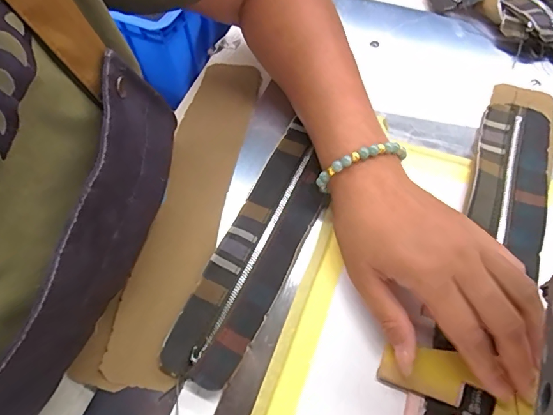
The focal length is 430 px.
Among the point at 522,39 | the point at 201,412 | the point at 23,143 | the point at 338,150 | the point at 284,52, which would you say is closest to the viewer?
the point at 23,143

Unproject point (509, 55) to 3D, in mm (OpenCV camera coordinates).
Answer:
(219, -143, 403)

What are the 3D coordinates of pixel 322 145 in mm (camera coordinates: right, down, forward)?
(34, -45, 311)

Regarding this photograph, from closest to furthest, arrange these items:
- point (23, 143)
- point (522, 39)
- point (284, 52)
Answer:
point (23, 143)
point (284, 52)
point (522, 39)

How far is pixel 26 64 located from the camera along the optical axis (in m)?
0.205

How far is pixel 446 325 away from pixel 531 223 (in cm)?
12.0

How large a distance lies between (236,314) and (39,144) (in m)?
0.156

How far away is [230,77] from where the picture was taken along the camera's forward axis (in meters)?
0.407

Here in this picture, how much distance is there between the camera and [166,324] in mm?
284

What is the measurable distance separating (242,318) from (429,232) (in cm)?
13.2

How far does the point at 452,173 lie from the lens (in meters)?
0.338

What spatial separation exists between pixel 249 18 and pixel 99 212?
22.6cm

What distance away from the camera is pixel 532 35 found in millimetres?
396

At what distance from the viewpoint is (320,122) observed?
0.317 metres

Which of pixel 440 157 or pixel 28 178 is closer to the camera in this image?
pixel 28 178

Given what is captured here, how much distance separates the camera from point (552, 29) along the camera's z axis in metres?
0.393

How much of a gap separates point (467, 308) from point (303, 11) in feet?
0.781

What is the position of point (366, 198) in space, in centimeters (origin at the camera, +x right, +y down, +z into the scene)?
(5.8, -0.6, 27.8)

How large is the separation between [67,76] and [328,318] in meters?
0.214

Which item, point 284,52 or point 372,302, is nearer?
point 372,302

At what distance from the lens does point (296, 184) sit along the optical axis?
0.334 m

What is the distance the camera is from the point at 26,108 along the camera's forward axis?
211 mm

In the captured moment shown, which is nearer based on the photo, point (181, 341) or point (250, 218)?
point (181, 341)
